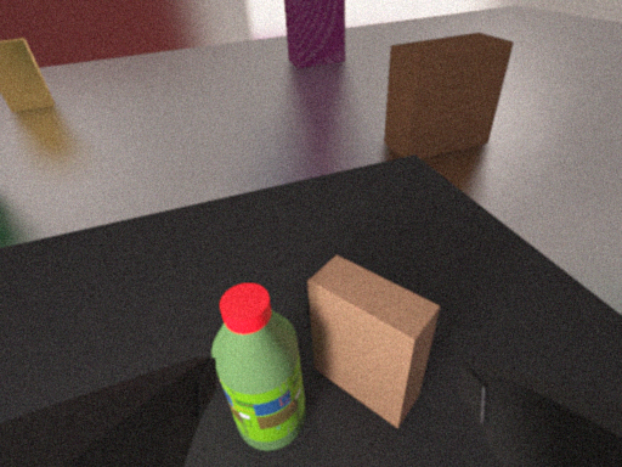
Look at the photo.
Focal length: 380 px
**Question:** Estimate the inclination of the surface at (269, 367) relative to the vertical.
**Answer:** 29°

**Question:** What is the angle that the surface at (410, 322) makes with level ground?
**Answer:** 0°

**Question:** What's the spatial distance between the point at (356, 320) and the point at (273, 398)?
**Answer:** 8 centimeters

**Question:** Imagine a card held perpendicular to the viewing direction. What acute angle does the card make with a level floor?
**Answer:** 52°

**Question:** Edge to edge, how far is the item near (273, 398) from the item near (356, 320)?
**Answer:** 3 centimeters

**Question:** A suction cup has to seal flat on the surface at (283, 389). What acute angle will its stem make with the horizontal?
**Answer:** 0°

